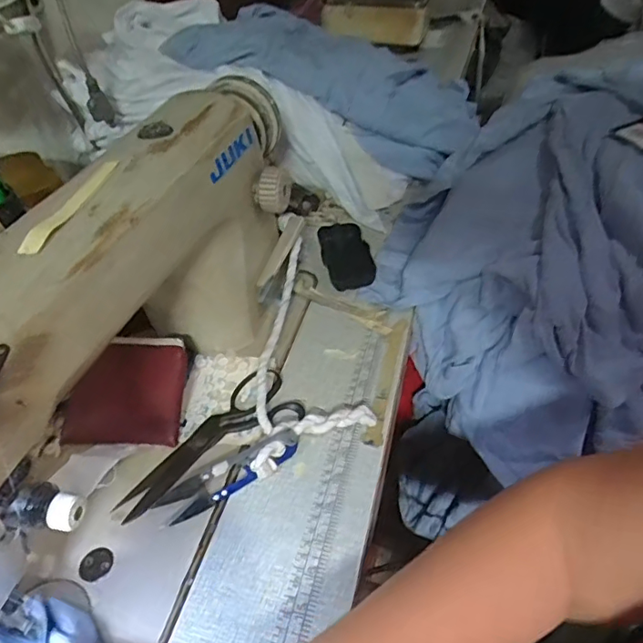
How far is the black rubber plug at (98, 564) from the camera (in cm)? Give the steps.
Edge pixels: (79, 564), (113, 564)
Actual span ≈ 2.5 cm
Span in the image = 113 - 79 = 34 px
Focal length ≈ 540 px
Depth = focal length × actual span / span in the image = 540 × 2.5 / 34 = 39.7 cm
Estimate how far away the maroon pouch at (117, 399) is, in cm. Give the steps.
Edge pixels: (64, 403), (183, 403)
Actual span ≈ 10.4 cm
Span in the image = 183 - 64 = 119 px
Depth = focal length × actual span / span in the image = 540 × 10.4 / 119 = 47.2 cm
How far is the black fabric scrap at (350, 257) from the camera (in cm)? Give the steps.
Edge pixels: (335, 223), (357, 289)
Actual span ≈ 8.1 cm
Span in the image = √((357 - 335)² + (289 - 223)²) = 70 px
Depth = focal length × actual span / span in the image = 540 × 8.1 / 70 = 62.5 cm
